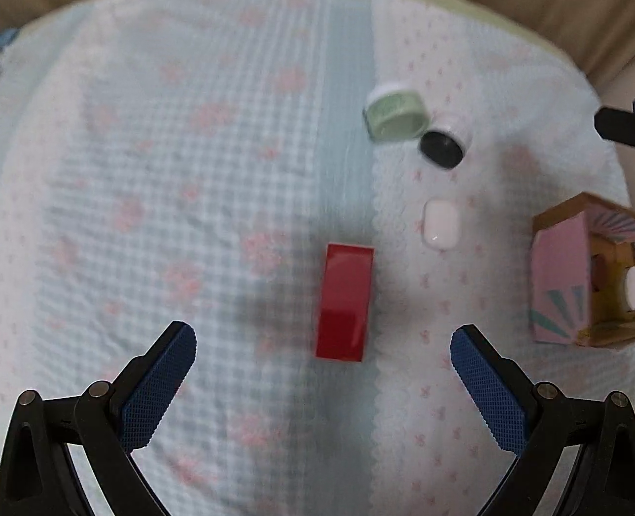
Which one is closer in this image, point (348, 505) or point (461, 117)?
point (348, 505)

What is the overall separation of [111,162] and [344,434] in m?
0.428

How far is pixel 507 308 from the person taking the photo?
333 mm

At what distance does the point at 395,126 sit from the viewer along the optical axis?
1.020ft

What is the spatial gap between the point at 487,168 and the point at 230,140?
351mm

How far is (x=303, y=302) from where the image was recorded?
308 mm

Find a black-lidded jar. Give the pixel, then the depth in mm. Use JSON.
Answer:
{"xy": [444, 146], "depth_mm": 324}

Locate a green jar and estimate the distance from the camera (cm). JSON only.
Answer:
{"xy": [396, 116], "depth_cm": 30.5}

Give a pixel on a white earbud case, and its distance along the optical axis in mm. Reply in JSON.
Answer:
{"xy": [440, 230], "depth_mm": 341}

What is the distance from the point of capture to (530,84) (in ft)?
1.405

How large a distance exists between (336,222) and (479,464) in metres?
0.369

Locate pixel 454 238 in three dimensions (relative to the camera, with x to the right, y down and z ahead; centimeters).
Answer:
(16.8, -2.4, 34.2)

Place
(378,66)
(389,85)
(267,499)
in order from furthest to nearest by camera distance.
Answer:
1. (378,66)
2. (389,85)
3. (267,499)

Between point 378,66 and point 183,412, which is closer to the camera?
point 183,412

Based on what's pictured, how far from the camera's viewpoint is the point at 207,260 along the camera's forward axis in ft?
0.995

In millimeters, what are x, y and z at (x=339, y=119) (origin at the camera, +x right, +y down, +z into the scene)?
(27, -176, 355)

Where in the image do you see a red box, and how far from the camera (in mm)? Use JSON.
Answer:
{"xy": [344, 301], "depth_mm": 276}

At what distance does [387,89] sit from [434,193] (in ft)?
0.471

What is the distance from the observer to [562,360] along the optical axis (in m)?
0.326

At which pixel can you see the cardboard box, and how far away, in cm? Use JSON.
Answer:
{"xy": [566, 283], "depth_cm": 27.4}

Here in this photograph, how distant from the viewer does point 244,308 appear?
11.77 inches

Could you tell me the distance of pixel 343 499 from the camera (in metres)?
0.262
